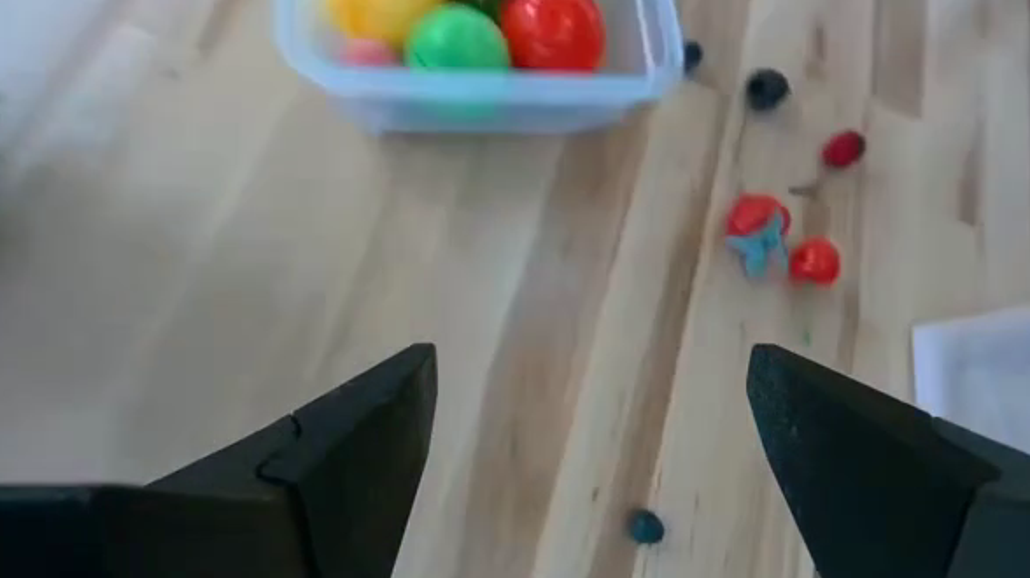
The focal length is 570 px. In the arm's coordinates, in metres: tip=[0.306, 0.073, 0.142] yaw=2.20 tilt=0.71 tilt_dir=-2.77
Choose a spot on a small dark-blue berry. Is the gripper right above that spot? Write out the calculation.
Small dark-blue berry: pixel (645, 524)
Spot straight below the gripper: (503, 430)
Error right in the picture ≈ 0.063 m
Error up in the picture ≈ -0.040 m
Picture right, in the arm's axes = (cos(yaw), sin(yaw)) = (cos(2.20), sin(2.20)) = (-0.589, 0.808)
Picture up, in the arm's axes = (-sin(yaw), cos(yaw)) = (-0.808, -0.589)
Move = error right × picture right + error up × picture up = 0.063 × (-0.589, 0.808) + (-0.040) × (-0.808, -0.589) = (-0.005, 0.074) m
Goal = tip + move = (0.306, 0.073) + (-0.005, 0.074) = (0.301, 0.147) m
Length of the move = √((-0.005)² + 0.074²) = 0.074 m
Lined up (within 0.02 m)? 0.074 ≥ 0.02, so no
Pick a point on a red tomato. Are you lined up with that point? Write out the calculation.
Red tomato: pixel (552, 23)
Spot straight below the gripper: (503, 430)
Error right in the picture ≈ 0.011 m
Error up in the picture ≈ 0.183 m
Picture right, in the arm's axes = (cos(yaw), sin(yaw)) = (cos(2.20), sin(2.20)) = (-0.589, 0.808)
Picture up, in the arm's axes = (-sin(yaw), cos(yaw)) = (-0.808, -0.589)
Move = error right × picture right + error up × picture up = 0.011 × (-0.589, 0.808) + 0.183 × (-0.808, -0.589) = (-0.154, -0.099) m
Goal = tip + move = (0.306, 0.073) + (-0.154, -0.099) = (0.152, -0.026) m
Length of the move = √((-0.154)² + (-0.099)²) = 0.183 m
Lined up (within 0.02 m)? 0.183 ≥ 0.02, so no
